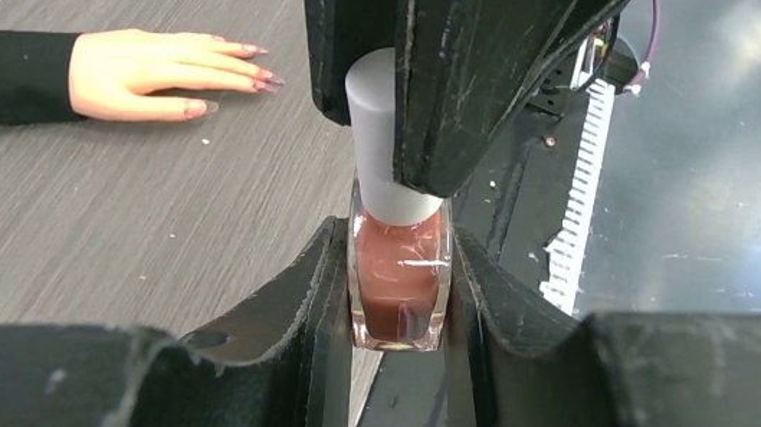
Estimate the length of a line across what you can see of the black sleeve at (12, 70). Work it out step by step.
Physical size ≈ 6.5 cm
Edge pixels: (11, 32), (14, 124)
Apparent size = √((14 − 11)² + (124 − 32)²) = 92 px
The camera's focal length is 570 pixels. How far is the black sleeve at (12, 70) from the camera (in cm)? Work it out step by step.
Distance = focal length × physical size / apparent size = 570 × 6.5 / 92 = 40.3 cm
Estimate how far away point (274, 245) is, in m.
0.416
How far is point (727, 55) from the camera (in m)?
0.633
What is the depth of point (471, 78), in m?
0.077
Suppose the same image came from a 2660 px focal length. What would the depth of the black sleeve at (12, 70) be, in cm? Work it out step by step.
Distance = focal length × physical size / apparent size = 2660 × 6.5 / 92 = 187.9 cm
